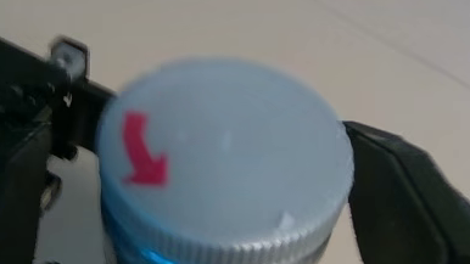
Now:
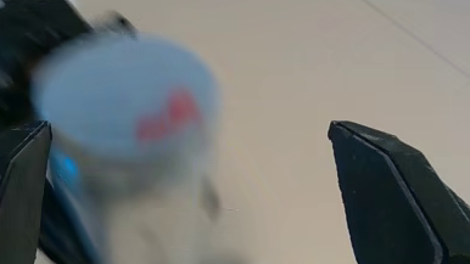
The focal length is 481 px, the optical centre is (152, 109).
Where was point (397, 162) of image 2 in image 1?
on the gripper
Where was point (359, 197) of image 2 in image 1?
on the gripper
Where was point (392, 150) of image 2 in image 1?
on the gripper
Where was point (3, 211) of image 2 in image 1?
on the gripper
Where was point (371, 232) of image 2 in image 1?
on the gripper
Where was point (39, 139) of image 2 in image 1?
on the gripper
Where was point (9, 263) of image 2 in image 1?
on the gripper
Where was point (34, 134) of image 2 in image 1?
on the gripper
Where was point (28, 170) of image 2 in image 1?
on the gripper
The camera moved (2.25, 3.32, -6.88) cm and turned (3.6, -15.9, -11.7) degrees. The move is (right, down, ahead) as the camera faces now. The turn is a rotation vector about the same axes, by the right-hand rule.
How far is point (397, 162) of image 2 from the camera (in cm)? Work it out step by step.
Match in image 1: it moves with the camera, so can't triangulate
Depth ≈ 9.5 cm
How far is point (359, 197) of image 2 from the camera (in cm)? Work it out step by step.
Match in image 1: it moves with the camera, so can't triangulate
Depth ≈ 10.6 cm
